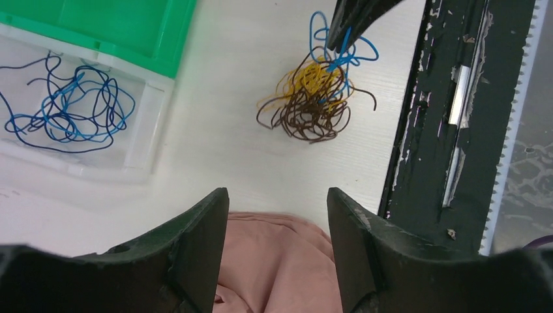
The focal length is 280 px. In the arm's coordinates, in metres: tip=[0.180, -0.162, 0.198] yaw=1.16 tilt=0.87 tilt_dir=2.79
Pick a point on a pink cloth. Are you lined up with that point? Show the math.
Pink cloth: pixel (277, 274)
Going straight down, the gripper lands at: (289, 170)
Error right in the picture ≈ -0.014 m
Error up in the picture ≈ -0.114 m
Picture right, in the arm's axes = (cos(yaw), sin(yaw)) = (cos(1.16), sin(1.16)) = (0.399, 0.917)
Picture up, in the arm's axes = (-sin(yaw), cos(yaw)) = (-0.917, 0.399)
Move = error right × picture right + error up × picture up = -0.014 × (0.399, 0.917) + (-0.114) × (-0.917, 0.399) = (0.099, -0.058) m
Goal = tip + move = (0.180, -0.162) + (0.099, -0.058) = (0.279, -0.220) m
Distance to move = √(0.099² + (-0.058)²) = 0.115 m
Lined up (within 0.02 m)? 0.115 ≥ 0.02, so no
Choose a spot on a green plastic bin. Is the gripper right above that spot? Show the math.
Green plastic bin: pixel (135, 29)
Going straight down, the gripper lands at: (289, 170)
Error right in the picture ≈ -0.185 m
Error up in the picture ≈ 0.172 m
Picture right, in the arm's axes = (cos(yaw), sin(yaw)) = (cos(1.16), sin(1.16)) = (0.399, 0.917)
Picture up, in the arm's axes = (-sin(yaw), cos(yaw)) = (-0.917, 0.399)
Move = error right × picture right + error up × picture up = -0.185 × (0.399, 0.917) + 0.172 × (-0.917, 0.399) = (-0.232, -0.101) m
Goal = tip + move = (0.180, -0.162) + (-0.232, -0.101) = (-0.052, -0.263) m
Distance to move = √((-0.232)² + (-0.101)²) = 0.253 m
Lined up (within 0.02 m)? 0.253 ≥ 0.02, so no
